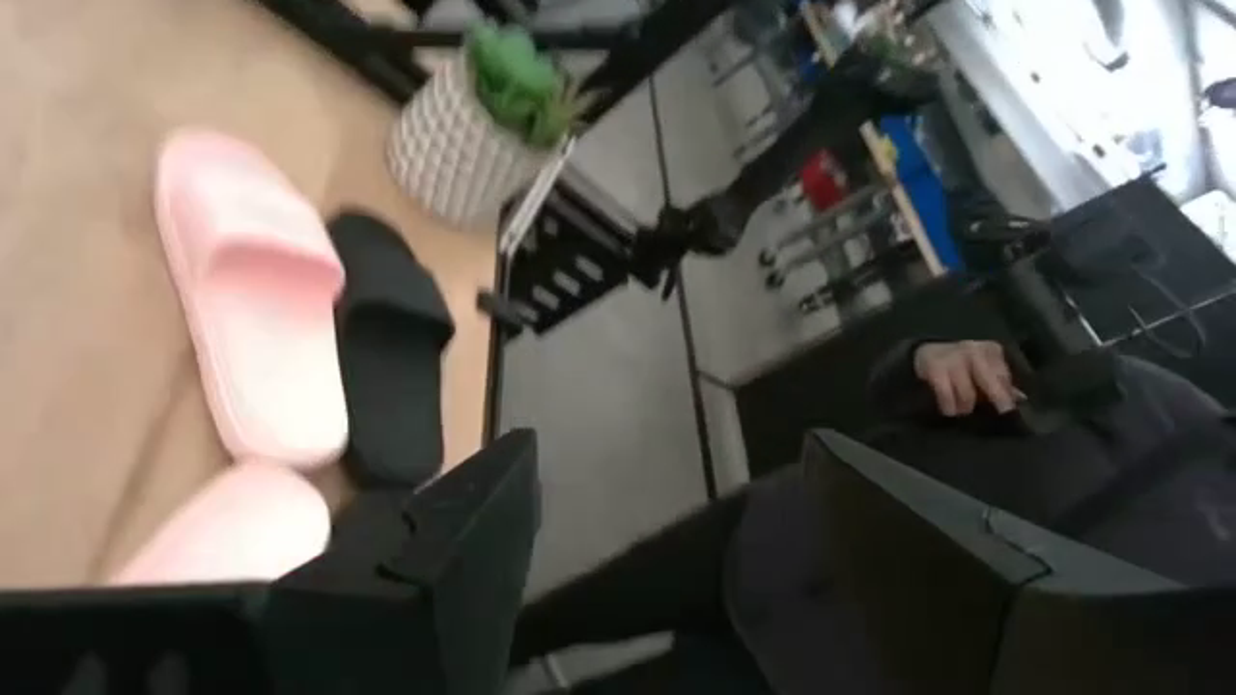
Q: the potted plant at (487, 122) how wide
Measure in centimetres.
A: around 12 cm
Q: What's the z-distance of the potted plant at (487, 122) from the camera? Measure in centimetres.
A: around 55 cm
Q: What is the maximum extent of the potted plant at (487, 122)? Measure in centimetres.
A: around 18 cm
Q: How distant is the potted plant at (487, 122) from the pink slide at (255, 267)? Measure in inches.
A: around 9 in
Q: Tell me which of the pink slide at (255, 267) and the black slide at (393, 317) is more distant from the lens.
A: the black slide
